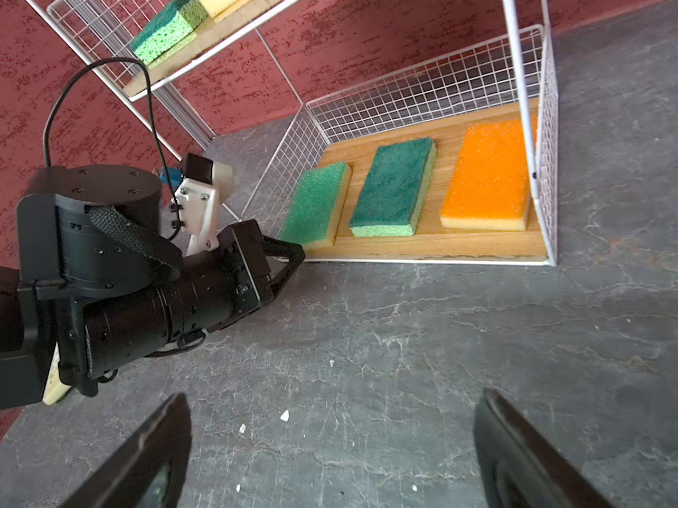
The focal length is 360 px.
### Looking at this frame, how far are the fingertips from the light green sponge located at (315, 202)? Report lengths in mm. Answer in a sentence.
The gap between the jaw tips and the light green sponge located at (315, 202) is about 351 mm.

